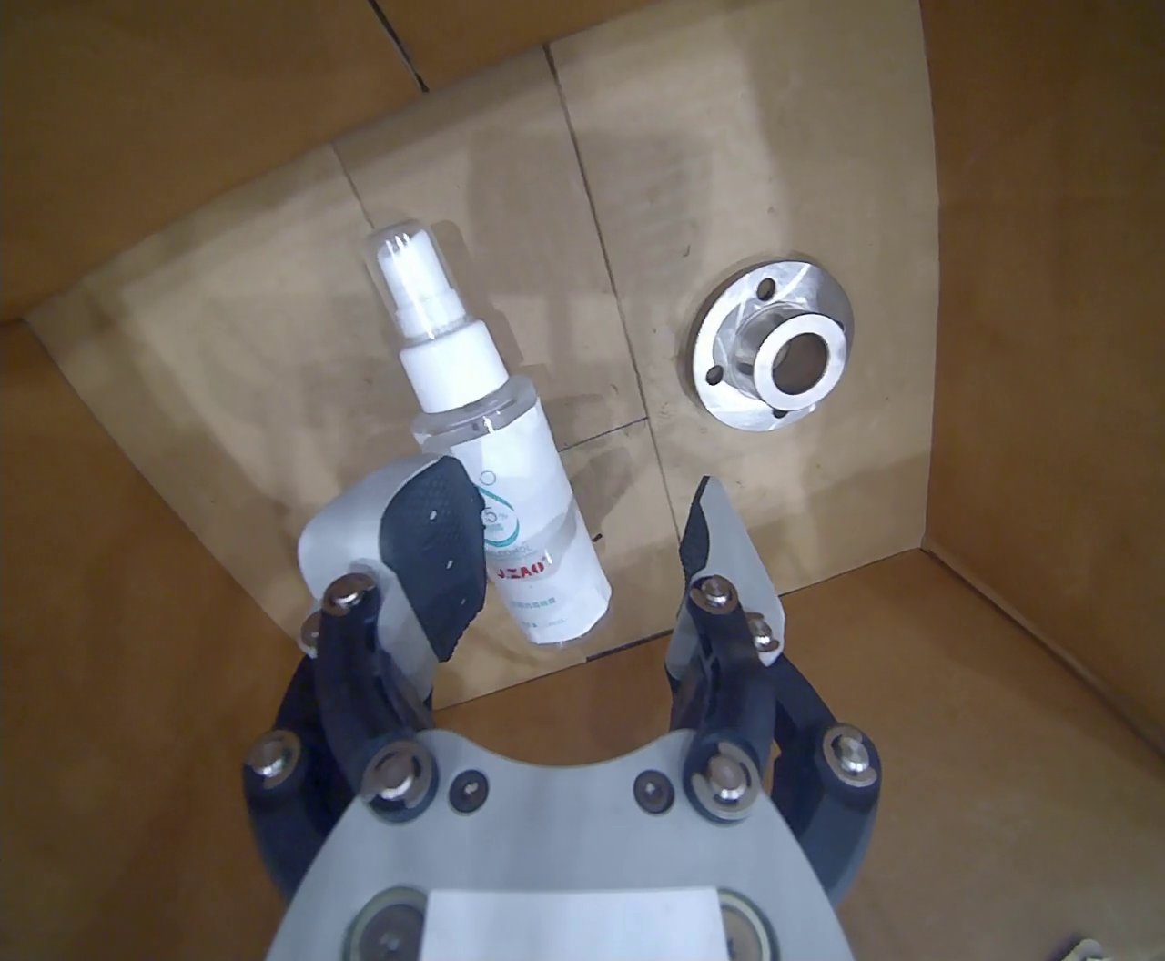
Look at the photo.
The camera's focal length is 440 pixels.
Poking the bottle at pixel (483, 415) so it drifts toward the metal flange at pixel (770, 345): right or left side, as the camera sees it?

Left

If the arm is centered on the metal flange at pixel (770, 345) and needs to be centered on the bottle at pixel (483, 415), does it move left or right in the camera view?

Left

